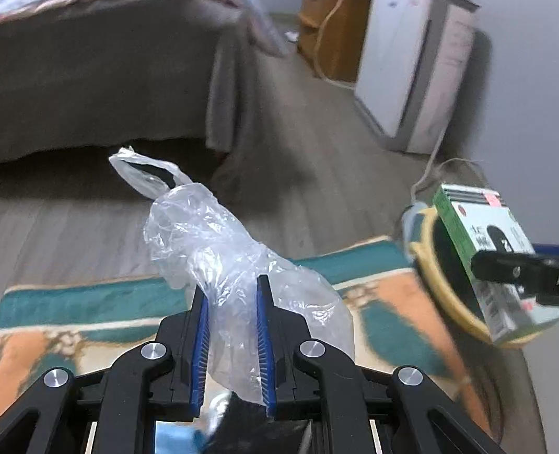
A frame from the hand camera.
1. The point at <367, 263> is it farther from camera than the point at <81, 98>? Write 1 for yes and 0 for no.
0
2. How far does the point at <344, 71> lie from the point of view of this shot?
Roughly 1.481m from the viewpoint.
3. What's the 3D distance the point at <190, 363> to the point at <367, 263>?
Somewhere around 0.344m.
4. Pick the nearer of the point at <53, 422> and the point at <2, 308>.
That's the point at <53, 422>.
5. Could you estimate how far the point at <190, 363> is from the camera?
Roughly 0.073m from the viewpoint.
6. What's the distance from my viewpoint to the point at <292, 186>?
Looks like 0.869m.
